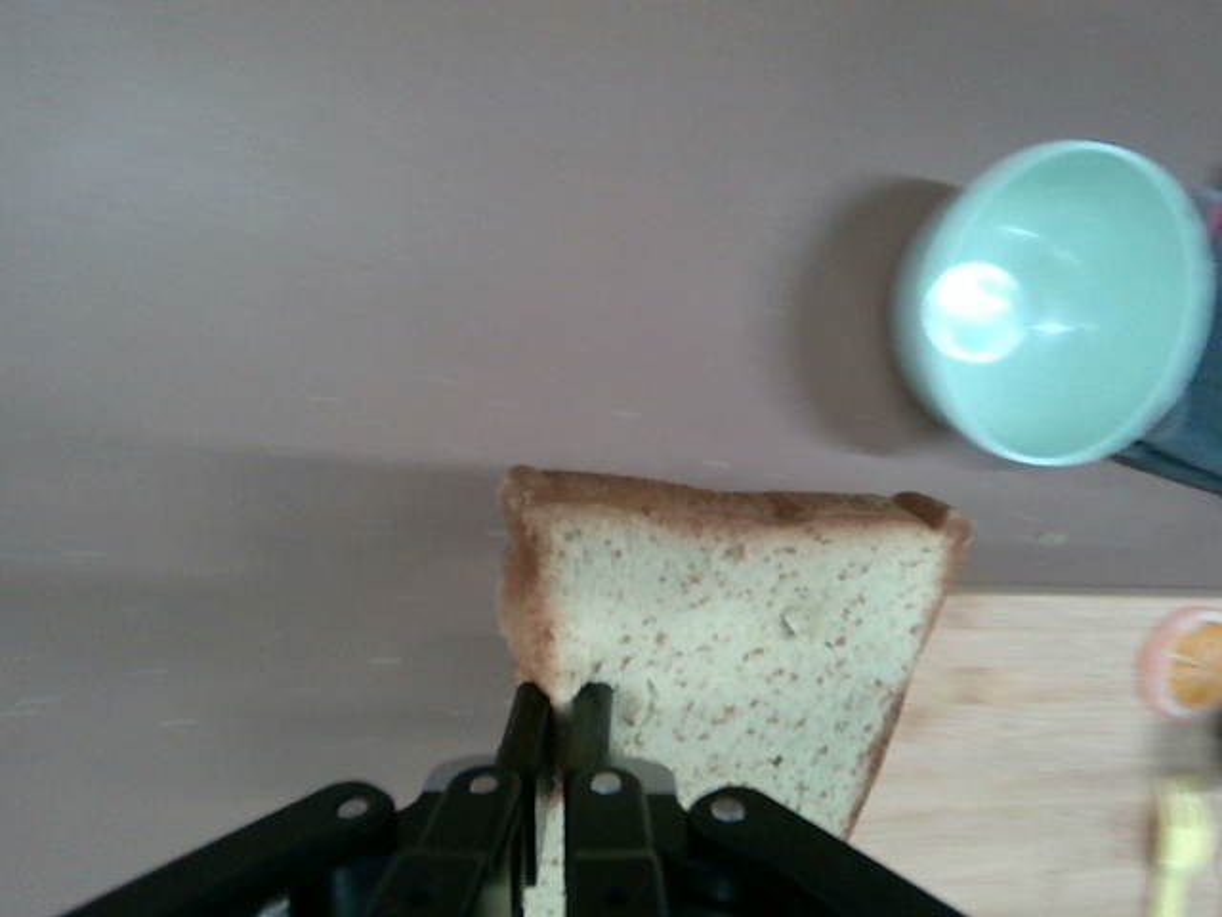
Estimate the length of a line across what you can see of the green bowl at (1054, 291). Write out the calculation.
Actual span ≈ 12.3 cm
Edges: (945, 419), (1179, 185)
Span in the image = sqrt((1179 - 945)^2 + (419 - 185)^2) = 331 px
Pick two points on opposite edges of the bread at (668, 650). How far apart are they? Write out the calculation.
Actual span ≈ 9.3 cm
Edges: (507, 640), (911, 666)
Span in the image = sqrt((911 - 507)^2 + (666 - 640)^2) = 405 px
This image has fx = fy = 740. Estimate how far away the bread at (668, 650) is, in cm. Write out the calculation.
Distance from the camera = focal length * actual span / span in the image = 740 * 9.3 / 405 = 17.0 cm
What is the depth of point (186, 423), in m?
0.27
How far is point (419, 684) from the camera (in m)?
0.31
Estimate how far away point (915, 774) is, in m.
0.35
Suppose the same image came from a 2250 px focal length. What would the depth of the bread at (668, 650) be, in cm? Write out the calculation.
Distance from the camera = focal length * actual span / span in the image = 2250 * 9.3 / 405 = 51.7 cm
